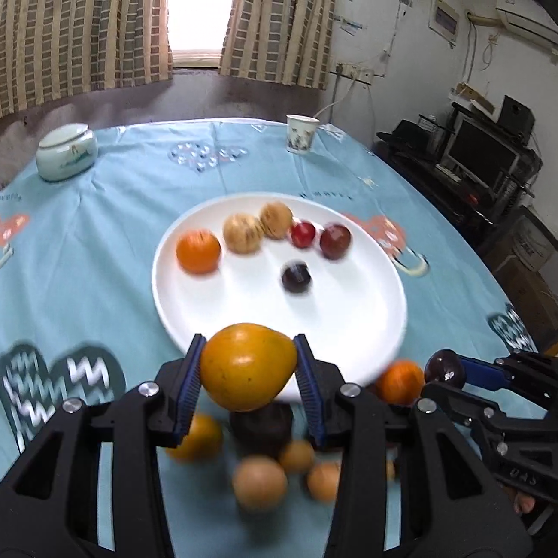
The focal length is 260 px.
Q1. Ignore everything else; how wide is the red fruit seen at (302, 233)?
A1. 3.1 cm.

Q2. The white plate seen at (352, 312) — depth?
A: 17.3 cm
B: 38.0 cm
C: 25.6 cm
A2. C: 25.6 cm

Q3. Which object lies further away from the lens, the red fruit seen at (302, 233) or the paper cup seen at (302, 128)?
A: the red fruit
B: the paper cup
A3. B: the paper cup

